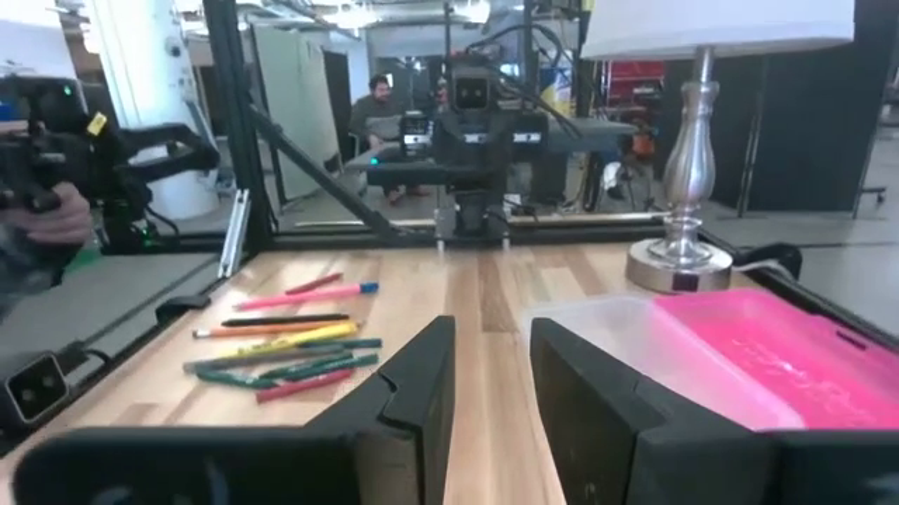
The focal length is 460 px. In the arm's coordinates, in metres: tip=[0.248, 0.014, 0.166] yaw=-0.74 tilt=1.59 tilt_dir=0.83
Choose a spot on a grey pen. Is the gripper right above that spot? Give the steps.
Grey pen: pixel (232, 362)
Going straight down, the gripper lands: below the picture
Error right in the picture: about -0.226 m
Error up in the picture: about 0.286 m
Picture right, in the arm's axes = (cos(yaw), sin(yaw)) = (cos(-0.74), sin(-0.74)) = (0.738, -0.674)
Picture up, in the arm's axes = (-sin(yaw), cos(yaw)) = (0.674, 0.738)
Move = error right * picture right + error up * picture up = -0.226 * (0.738, -0.674) + 0.286 * (0.674, 0.738) = (0.026, 0.363) m
New position = tip + move = (0.248, 0.014) + (0.026, 0.363) = (0.274, 0.377) m
Length of the move = sqrt(0.026^2 + 0.363^2) = 0.364 m
Lined up (within 0.02 m)? 0.364 >= 0.02, so no
